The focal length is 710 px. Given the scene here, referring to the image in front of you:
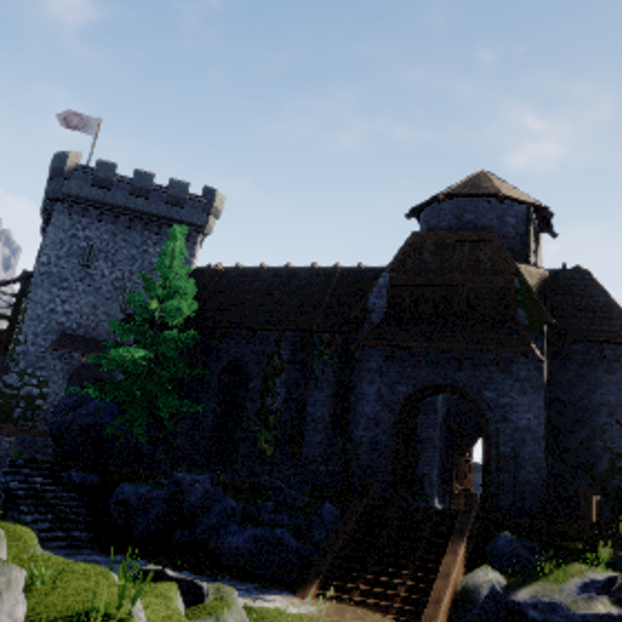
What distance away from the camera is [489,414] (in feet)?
76.6

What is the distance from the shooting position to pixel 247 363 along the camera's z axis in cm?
3085

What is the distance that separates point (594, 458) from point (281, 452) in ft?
37.7

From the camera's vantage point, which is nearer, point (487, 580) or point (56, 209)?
point (487, 580)

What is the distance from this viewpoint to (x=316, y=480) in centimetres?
2820

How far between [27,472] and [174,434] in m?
8.28

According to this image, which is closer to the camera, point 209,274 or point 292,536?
point 292,536

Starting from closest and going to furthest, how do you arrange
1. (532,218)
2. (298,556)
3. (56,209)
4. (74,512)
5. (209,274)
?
(298,556)
(74,512)
(532,218)
(209,274)
(56,209)

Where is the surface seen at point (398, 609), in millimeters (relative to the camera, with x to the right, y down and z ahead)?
(2016, 6325, 17467)

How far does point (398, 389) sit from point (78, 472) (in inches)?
426

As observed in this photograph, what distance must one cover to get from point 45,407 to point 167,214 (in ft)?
46.1

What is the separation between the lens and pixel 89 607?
11136mm

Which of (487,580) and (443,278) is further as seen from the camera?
(443,278)

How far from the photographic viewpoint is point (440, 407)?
3323 cm

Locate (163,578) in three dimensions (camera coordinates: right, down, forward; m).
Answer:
(-2.69, 4.76, 14.88)

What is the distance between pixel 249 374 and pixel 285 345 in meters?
1.94

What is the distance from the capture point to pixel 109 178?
157 ft

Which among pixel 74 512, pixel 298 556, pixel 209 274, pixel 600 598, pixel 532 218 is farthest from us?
pixel 209 274

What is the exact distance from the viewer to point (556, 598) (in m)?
17.3

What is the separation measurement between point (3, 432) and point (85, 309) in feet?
28.4

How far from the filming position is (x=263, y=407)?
2985 cm

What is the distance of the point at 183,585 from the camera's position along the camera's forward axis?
48.3 ft

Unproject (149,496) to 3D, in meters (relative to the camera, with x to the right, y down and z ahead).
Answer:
(-4.62, 5.11, 22.83)
